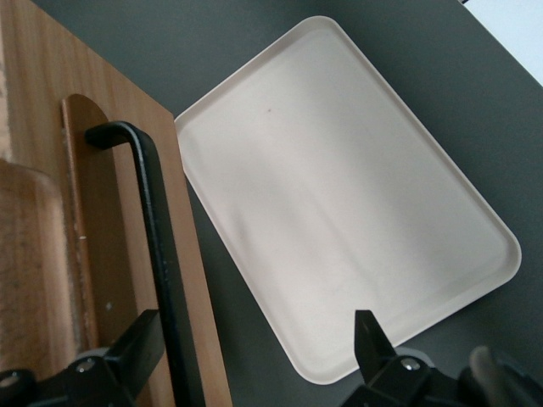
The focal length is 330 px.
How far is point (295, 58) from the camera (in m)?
0.426
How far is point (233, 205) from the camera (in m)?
0.420
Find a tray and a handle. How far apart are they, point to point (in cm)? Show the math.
Tray: pixel (342, 212), depth ≈ 38.3 cm
Handle: pixel (106, 136), depth ≈ 15.5 cm
Offset across the image ≈ 16.4 cm
Depth offset = 38.3 - 15.5 = 22.8 cm
Total distance = √(offset across the image² + depth offset²) = √(16.4² + 22.8²) = 28.1 cm
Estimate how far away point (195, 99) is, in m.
0.458
